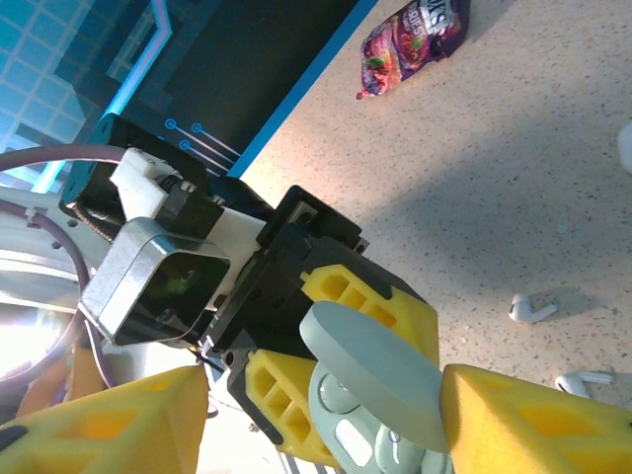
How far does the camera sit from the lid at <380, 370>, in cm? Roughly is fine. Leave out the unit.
10
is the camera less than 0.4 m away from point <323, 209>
yes
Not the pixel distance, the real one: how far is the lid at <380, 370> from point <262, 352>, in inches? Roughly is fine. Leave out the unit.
3
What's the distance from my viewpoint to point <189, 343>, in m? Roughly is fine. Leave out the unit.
0.19
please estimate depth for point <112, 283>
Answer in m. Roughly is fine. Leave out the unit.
0.13
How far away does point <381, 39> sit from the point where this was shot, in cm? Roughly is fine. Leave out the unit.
49
